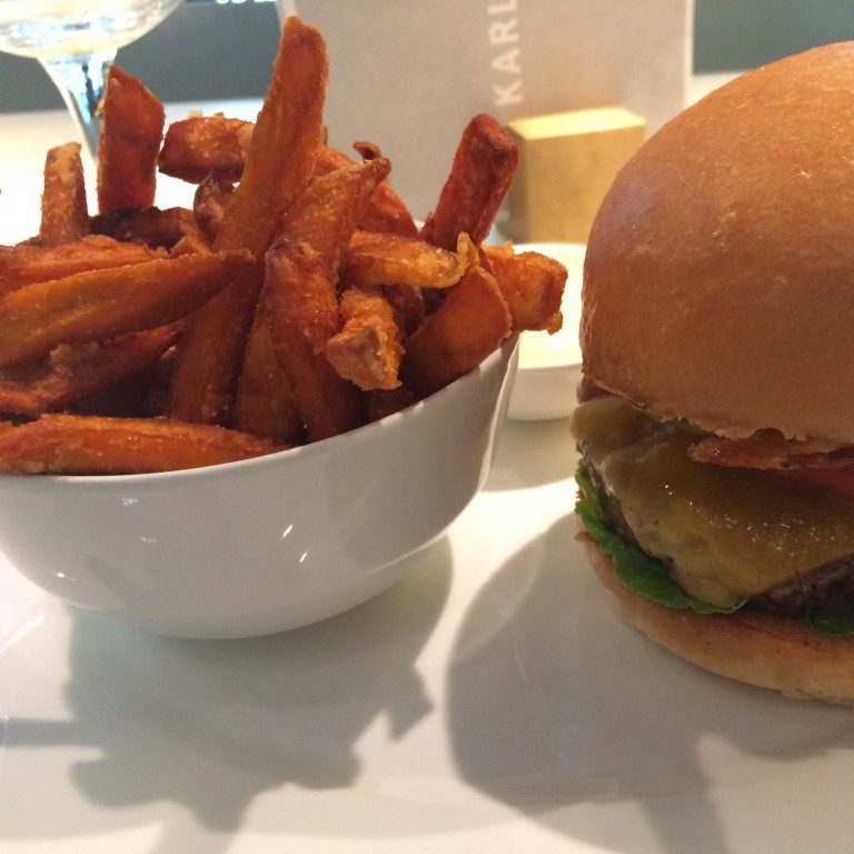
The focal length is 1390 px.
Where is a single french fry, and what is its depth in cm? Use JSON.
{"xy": [255, 225], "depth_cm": 27.1}
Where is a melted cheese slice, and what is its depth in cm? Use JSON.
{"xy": [768, 512], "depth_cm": 29.3}
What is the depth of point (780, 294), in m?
0.27
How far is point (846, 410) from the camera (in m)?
0.27
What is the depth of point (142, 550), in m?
0.27
